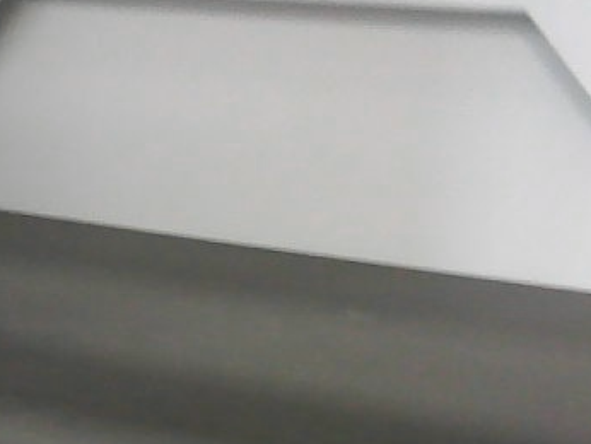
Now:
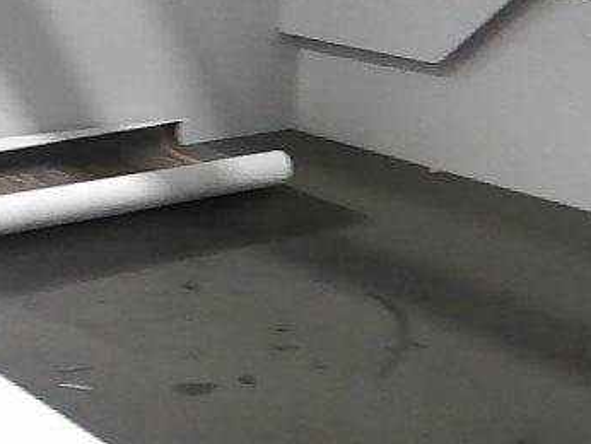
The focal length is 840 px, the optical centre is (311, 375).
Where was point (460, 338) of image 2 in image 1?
out of view
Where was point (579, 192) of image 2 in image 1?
[114, 210]
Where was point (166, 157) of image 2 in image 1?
out of view
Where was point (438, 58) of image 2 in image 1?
out of view
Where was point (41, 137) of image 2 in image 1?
out of view
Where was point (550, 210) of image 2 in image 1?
[86, 233]
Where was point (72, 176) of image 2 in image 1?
out of view
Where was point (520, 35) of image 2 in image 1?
[9, 53]
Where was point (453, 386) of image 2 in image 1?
out of view
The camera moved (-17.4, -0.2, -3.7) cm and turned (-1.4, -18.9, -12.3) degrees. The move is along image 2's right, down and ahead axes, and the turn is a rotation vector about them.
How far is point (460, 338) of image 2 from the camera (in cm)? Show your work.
Same point in image 1: out of view, so can't triangulate
Depth ≈ 64.6 cm
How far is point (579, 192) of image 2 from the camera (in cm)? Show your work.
Same point in image 1: (114, 210)
Lens distortion: small
With the camera's turn undone = (114, 210) rotated by (1.4, 18.9, 12.3) degrees = (434, 183)
Parallax in x = 434 - 579 = -145 px
Pixels from centre = 434 - 311 = 123 px
Depth = (focal length · move right - pixels from centre · move ahead) / parallax = (840 · (-17.4) - 123 · (-3.7)) / (-145) = (-14616 - (-455.1)) / (-145) = -14160.9 / (-145) = 97.7 cm
